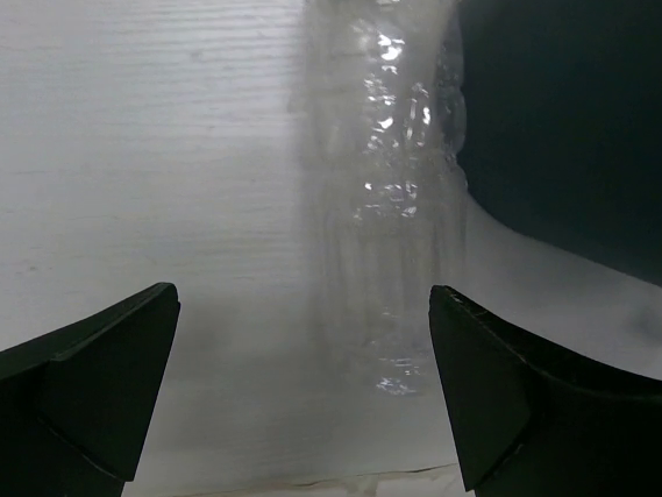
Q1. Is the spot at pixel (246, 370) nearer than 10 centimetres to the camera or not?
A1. no

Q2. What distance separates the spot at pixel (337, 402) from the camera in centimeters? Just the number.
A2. 24.5

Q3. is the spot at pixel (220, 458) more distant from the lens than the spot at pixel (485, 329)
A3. yes

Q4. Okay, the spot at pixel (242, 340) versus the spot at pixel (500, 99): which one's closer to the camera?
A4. spot at pixel (500, 99)

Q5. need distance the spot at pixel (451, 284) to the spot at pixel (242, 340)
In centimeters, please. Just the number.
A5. 11.3

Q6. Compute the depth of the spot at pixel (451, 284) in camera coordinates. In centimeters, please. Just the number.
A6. 24.3

